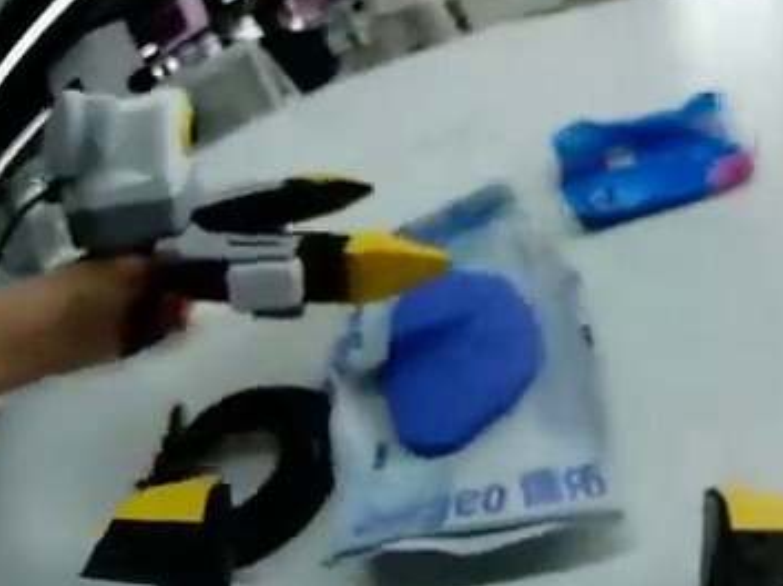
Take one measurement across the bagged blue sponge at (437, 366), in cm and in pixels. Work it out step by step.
True span ≈ 7.9 cm
Edges: (388, 403), (525, 301)
Apparent span = √((525 - 388)² + (403 - 301)²) = 171 px
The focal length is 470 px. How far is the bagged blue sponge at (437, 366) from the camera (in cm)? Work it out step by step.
Distance from the camera = focal length × true span / apparent span = 470 × 7.9 / 171 = 21.7 cm
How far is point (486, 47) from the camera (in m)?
0.749
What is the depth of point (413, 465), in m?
0.180
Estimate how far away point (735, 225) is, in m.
0.227
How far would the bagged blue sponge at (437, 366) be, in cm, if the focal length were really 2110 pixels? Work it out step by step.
Distance from the camera = focal length × true span / apparent span = 2110 × 7.9 / 171 = 97.5 cm
